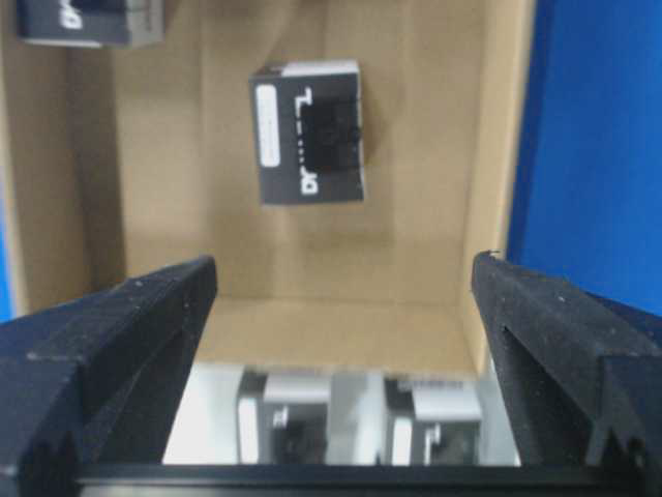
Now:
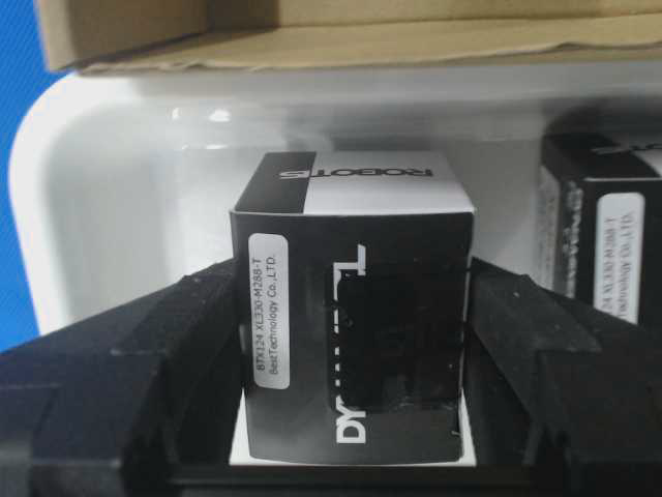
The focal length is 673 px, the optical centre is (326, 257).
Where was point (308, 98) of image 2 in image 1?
hidden
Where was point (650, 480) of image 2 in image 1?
on the gripper
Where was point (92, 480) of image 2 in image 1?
on the gripper
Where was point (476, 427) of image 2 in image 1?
moved
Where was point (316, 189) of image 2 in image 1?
hidden
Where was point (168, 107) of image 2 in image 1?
hidden
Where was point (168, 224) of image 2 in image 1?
hidden
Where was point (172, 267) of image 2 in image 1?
hidden
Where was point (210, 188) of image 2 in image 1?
hidden
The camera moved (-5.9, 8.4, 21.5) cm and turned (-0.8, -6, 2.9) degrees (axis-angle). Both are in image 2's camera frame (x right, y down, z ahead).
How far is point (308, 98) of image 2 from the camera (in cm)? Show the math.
Same point in image 1: hidden, so can't triangulate
Estimated depth ≈ 14.5 cm
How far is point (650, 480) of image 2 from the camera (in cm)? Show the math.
Same point in image 1: it moves with the camera, so can't triangulate
Estimated depth ≈ 7.9 cm
